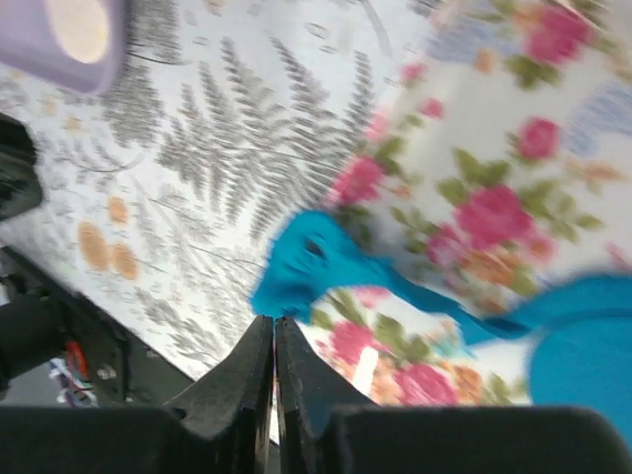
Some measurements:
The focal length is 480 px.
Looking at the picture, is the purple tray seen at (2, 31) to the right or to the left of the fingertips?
left

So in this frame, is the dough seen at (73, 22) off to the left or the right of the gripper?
left

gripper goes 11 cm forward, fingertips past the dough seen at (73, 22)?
no

